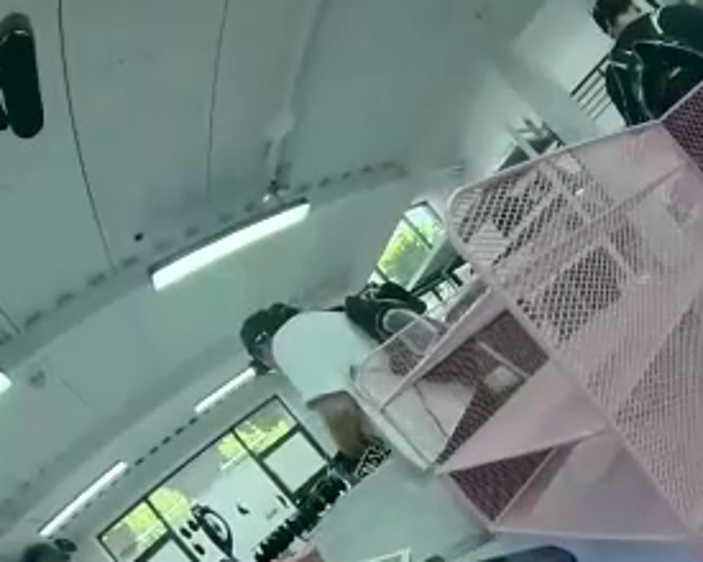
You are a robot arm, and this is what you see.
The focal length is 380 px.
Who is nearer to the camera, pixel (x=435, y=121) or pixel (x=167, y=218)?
pixel (x=167, y=218)

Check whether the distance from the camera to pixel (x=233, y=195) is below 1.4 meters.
no

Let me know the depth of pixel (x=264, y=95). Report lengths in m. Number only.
2.45

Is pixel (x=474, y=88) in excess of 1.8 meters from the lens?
yes

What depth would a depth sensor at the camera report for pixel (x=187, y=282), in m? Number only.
3.37

